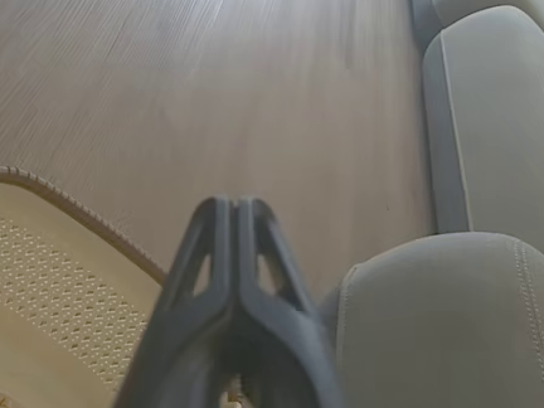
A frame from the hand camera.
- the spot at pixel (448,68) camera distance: 162.0 centimetres
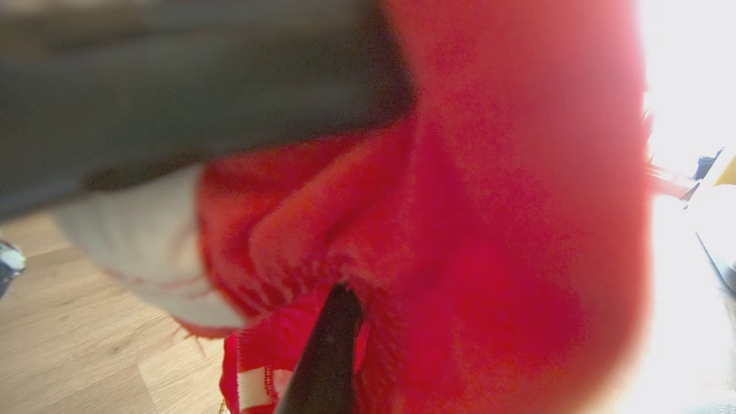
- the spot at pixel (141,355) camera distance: 54.1 centimetres
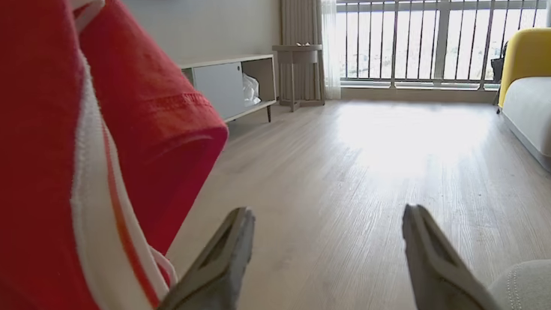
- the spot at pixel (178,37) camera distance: 233.4 centimetres
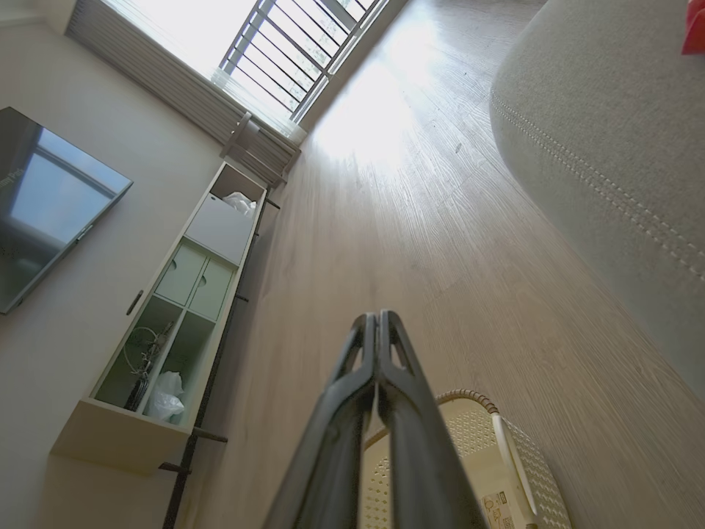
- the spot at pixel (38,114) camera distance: 224.1 centimetres
